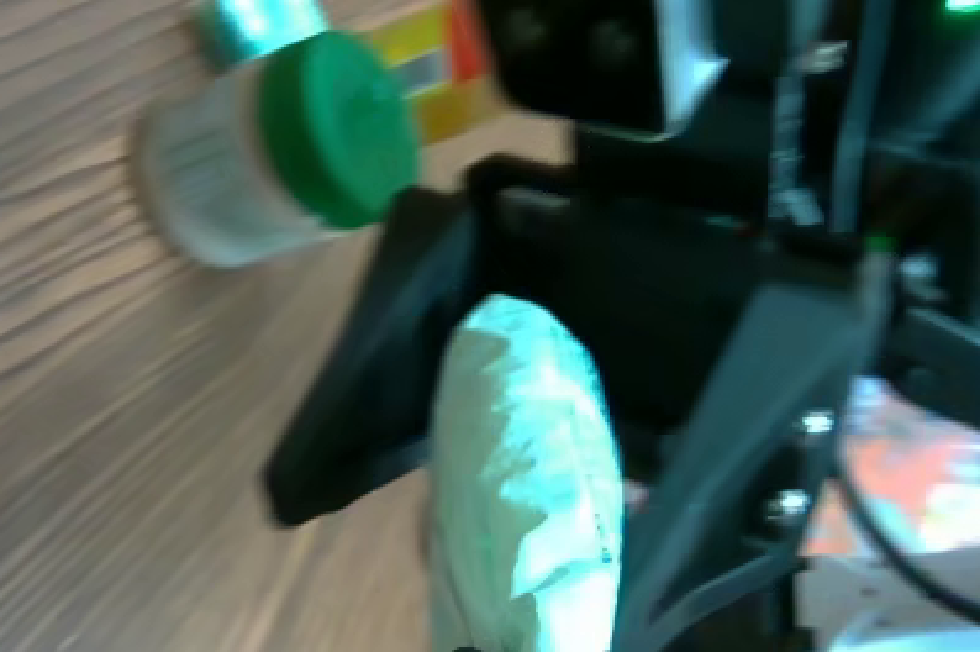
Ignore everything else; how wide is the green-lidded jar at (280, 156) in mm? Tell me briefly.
63 millimeters, roughly.

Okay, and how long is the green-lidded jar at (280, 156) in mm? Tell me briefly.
Roughly 100 millimeters at its longest.

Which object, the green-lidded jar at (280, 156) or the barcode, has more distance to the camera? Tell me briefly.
The barcode lies farther out.

